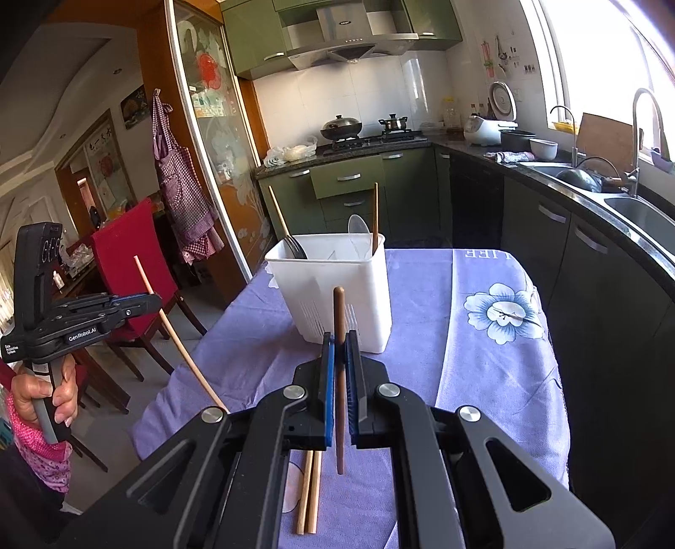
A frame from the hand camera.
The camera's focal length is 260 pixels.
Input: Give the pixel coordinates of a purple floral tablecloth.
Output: (477,364)
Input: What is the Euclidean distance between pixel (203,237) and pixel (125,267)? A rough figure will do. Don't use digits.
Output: twenty inches
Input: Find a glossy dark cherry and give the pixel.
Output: not found
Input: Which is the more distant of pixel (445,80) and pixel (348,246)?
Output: pixel (445,80)
